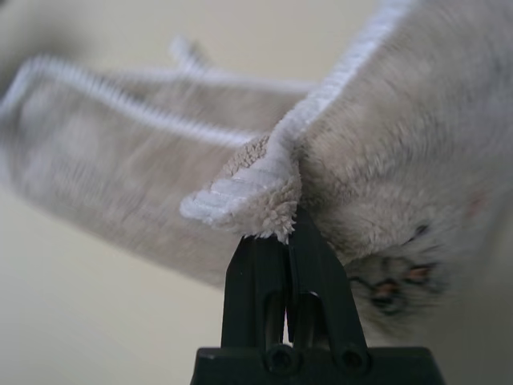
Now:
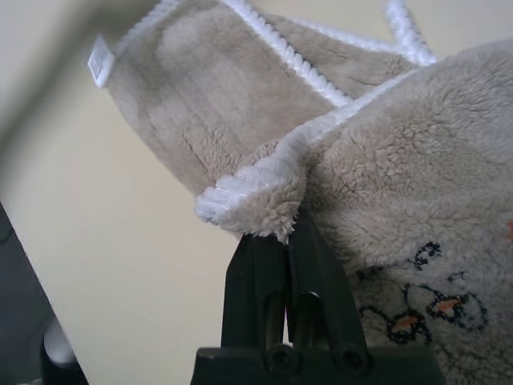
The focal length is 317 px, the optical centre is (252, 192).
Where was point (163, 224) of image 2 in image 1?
[62, 257]
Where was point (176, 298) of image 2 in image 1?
[86, 316]
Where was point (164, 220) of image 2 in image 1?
[63, 254]
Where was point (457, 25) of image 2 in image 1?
[229, 42]
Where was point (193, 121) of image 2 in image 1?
[60, 162]
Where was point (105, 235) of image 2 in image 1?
[13, 285]
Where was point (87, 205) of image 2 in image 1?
out of view
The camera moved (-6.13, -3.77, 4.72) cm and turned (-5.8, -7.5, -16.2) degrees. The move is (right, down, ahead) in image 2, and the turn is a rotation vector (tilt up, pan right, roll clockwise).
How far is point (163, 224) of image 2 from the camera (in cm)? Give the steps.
Match in image 1: (62, 257)
Lens distortion: small
Corrected for the turn = (62, 257) rotated by (5.8, 7.5, 16.2) degrees = (110, 176)
Shift in x = 110 - 163 = -53 px
Pixels from centre = 110 - 252 = -142 px
Depth = (focal length × move right - pixels from centre × move ahead) / shift = (317 × (-6.13) - (-142) × 4.72) / (-53) = (-1943.21 - (-670.24)) / (-53) = -1272.97 / (-53) = 24.0 cm
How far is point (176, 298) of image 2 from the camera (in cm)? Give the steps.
Match in image 1: (86, 316)
Lens distortion: small
Corrected for the turn = (86, 316) rotated by (5.8, 7.5, 16.2) degrees = (118, 234)
Shift in y = 234 - 298 = -64 px
Pixels from centre = 234 - 192 = 42 px
Depth = (focal length × move down - pixels from centre × move ahead) / shift = (317 × (-3.77) - 42 × 4.72) / (-64) = (-1195.09 - 198.24) / (-64) = -1393.33 / (-64) = 21.8 cm
